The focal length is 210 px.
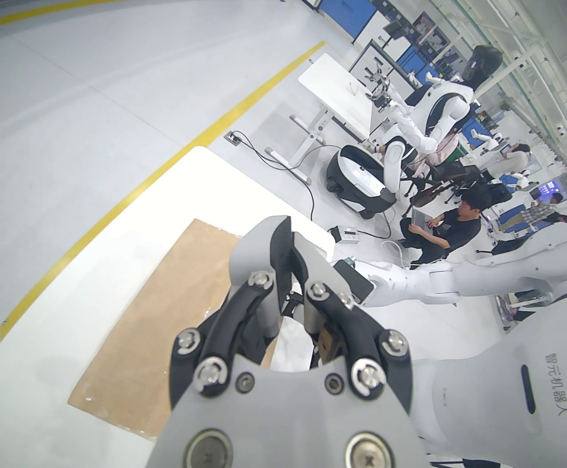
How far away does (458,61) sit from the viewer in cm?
426.3

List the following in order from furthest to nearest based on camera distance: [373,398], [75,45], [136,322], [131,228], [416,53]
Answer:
1. [416,53]
2. [75,45]
3. [131,228]
4. [136,322]
5. [373,398]

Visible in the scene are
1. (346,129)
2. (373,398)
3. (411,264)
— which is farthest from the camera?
(346,129)

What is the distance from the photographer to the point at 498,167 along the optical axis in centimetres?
377.8

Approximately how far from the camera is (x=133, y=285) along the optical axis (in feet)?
1.416

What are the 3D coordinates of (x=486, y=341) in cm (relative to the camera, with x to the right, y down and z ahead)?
(249.2, 137.5, 249.7)

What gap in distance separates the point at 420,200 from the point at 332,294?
2926 millimetres

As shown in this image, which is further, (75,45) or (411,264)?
(411,264)

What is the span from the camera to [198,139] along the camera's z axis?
1510mm

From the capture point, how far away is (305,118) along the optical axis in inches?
97.44

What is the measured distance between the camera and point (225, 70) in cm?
205.0

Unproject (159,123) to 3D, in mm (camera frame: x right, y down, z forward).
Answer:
(-878, -741, 1384)

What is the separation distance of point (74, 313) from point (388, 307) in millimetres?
2041

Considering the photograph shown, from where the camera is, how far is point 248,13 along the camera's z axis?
9.483ft

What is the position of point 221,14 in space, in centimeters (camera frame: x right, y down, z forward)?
(-86.5, -276.5, 248.7)

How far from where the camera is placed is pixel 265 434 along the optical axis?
47 millimetres

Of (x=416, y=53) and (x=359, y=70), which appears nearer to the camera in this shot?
(x=359, y=70)

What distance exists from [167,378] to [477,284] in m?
0.617

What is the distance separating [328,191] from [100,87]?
1.865 meters

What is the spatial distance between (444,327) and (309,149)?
7.761 ft

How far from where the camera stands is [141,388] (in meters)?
0.257

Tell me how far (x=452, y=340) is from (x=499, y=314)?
1.711 meters

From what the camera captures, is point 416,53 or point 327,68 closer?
point 327,68
